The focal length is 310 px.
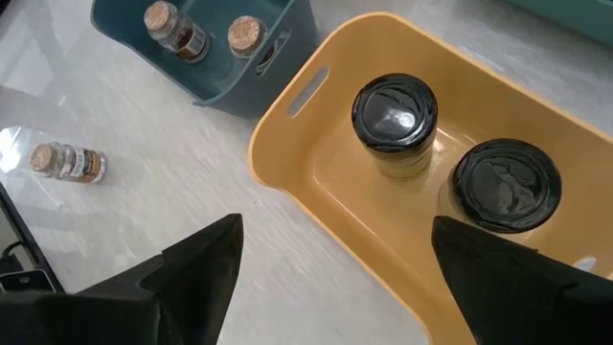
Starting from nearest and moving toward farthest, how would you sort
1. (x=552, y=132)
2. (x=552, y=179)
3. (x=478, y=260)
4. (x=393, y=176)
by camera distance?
(x=478, y=260) < (x=552, y=179) < (x=552, y=132) < (x=393, y=176)

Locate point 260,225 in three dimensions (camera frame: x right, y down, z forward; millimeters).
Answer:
(-46, 49, 292)

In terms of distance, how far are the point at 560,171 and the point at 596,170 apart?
24mm

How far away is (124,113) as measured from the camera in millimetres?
376

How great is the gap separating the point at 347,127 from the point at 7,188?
483mm

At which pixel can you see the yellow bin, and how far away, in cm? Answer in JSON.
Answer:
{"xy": [316, 164], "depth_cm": 27.5}

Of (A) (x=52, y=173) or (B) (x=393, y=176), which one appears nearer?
(B) (x=393, y=176)

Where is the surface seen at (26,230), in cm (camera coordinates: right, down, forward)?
(-36.6, 7.4, 39.9)

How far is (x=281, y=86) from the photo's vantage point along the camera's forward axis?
288 millimetres

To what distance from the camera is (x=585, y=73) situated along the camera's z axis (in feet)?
0.750

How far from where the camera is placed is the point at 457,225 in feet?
0.308

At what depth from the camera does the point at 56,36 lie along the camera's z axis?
449mm

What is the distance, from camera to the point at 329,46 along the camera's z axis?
21.7cm

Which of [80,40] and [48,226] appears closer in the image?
[48,226]

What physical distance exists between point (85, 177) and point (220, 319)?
0.351 metres

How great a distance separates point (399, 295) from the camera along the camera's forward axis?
0.647ft

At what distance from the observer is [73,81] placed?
41.9 centimetres

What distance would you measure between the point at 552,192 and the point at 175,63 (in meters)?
0.357
